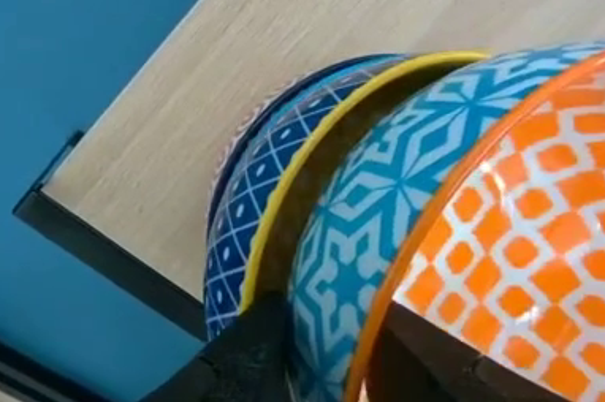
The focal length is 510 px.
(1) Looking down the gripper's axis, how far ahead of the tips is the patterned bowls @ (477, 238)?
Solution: around 4.4 centimetres
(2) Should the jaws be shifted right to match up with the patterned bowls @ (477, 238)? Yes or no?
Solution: yes
